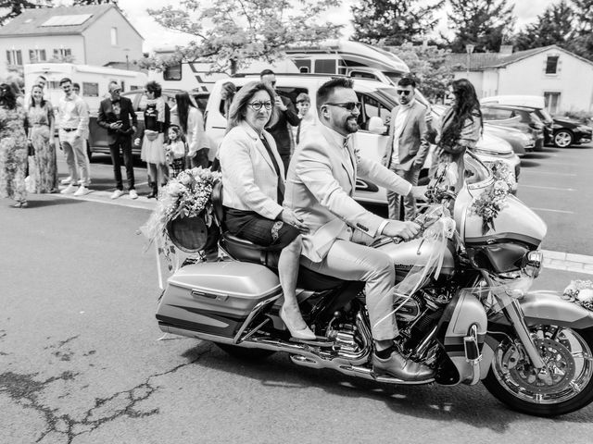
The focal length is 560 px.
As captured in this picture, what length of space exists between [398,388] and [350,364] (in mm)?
501

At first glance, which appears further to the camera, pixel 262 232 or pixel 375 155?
pixel 375 155

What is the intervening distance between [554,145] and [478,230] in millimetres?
21890

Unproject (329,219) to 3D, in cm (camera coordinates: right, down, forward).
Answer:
(20, -1, 351)

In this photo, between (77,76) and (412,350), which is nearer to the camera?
(412,350)

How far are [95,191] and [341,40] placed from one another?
7.65m

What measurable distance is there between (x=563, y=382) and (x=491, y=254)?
892mm

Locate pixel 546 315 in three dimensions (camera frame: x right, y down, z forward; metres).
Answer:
(1.41, 0.53, 3.18)

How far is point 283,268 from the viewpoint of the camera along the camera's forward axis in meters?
3.50

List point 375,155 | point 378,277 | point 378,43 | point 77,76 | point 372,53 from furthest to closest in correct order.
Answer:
point 378,43 → point 77,76 → point 372,53 → point 375,155 → point 378,277

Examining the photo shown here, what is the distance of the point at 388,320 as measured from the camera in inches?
128

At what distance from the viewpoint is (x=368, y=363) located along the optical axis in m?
3.43

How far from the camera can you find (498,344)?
3303mm

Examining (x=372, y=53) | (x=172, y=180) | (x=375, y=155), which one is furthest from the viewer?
(x=372, y=53)

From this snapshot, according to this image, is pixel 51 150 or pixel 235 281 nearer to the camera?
pixel 235 281

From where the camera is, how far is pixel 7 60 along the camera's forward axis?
177 ft

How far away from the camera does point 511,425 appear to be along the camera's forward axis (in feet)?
10.7

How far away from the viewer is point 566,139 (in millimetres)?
22359

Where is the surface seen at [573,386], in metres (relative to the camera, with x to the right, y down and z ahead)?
(1.58, 0.94, 3.22)

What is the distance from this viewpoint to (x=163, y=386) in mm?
3727

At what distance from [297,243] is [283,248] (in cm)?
11

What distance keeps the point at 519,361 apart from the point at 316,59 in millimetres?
12194

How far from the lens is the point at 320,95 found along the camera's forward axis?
11.0ft
